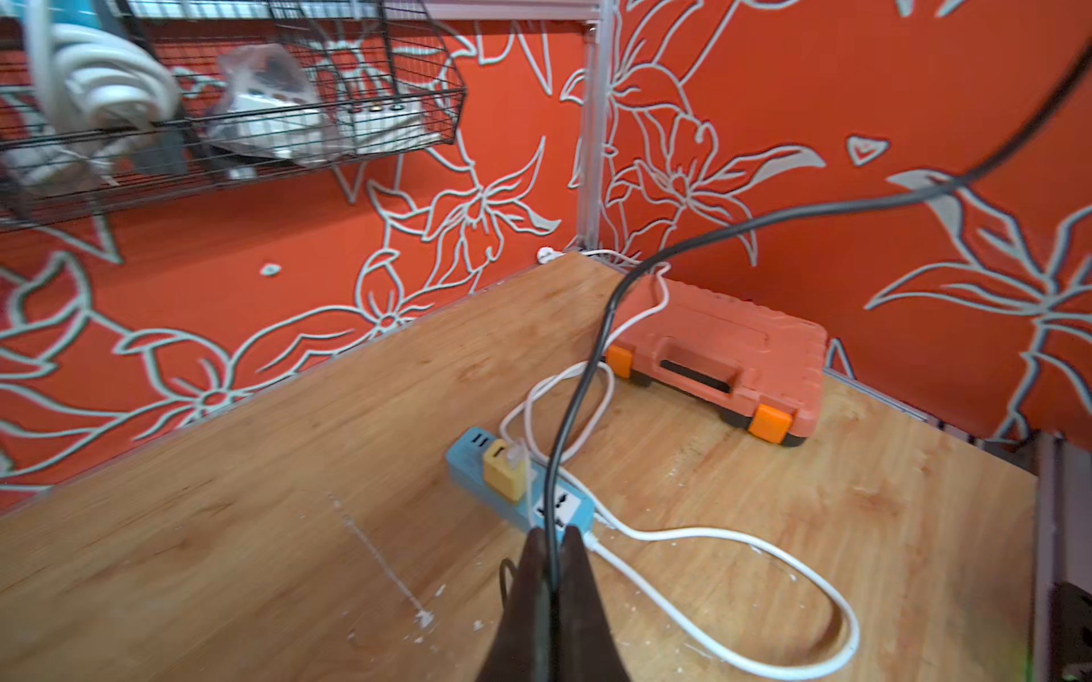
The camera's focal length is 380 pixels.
Prompt: Does the connector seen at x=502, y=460 measure under 3 cm across?
A: No
B: Yes
Response: A

Prompt: What camera-frame translation would place the connector seen at x=502, y=460 exactly where the blue power strip seen at x=574, y=505 is (left/right, up/down, forward/back)?
A: 6.5 cm to the left / 4.5 cm down / 1.7 cm forward
B: 6.5 cm to the left / 4.5 cm up / 1.7 cm forward
C: 6.5 cm to the right / 4.5 cm down / 1.7 cm forward
D: 6.5 cm to the right / 4.5 cm up / 1.7 cm forward
Response: C

